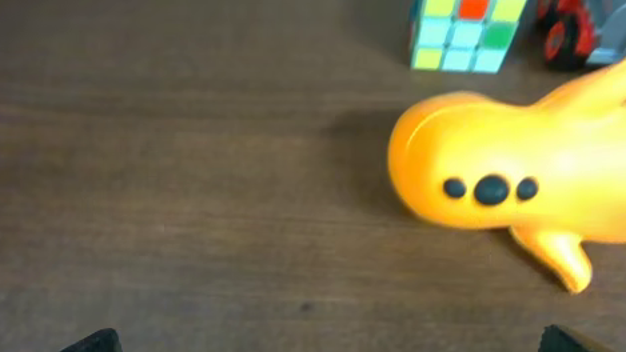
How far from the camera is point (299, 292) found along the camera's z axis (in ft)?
0.648

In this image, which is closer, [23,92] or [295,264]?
[295,264]

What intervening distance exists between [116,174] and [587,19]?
0.278m

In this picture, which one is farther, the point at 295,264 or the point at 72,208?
the point at 72,208

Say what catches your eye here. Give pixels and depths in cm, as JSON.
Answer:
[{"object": "orange toy animal", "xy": [563, 170], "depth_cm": 16.7}, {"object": "small toy truck", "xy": [623, 11], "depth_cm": 22.1}, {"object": "colourful puzzle cube", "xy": [469, 11], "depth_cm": 24.5}]

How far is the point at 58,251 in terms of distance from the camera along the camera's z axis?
21.5 cm

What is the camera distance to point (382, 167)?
0.237 metres

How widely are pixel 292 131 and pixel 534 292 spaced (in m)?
0.152

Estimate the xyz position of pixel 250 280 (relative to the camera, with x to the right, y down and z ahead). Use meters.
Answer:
(-0.029, 0.049, 0.202)

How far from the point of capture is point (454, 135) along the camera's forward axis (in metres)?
0.173

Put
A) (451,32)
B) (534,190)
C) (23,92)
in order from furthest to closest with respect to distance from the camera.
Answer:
(23,92) > (451,32) > (534,190)

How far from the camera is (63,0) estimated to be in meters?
0.334

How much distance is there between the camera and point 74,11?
326 mm

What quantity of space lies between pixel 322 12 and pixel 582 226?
224mm

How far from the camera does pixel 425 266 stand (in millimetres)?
203

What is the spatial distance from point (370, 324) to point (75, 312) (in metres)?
0.132

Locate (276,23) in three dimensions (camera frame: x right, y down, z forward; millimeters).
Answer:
(-25, -107, 312)

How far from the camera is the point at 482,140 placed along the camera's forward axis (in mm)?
170
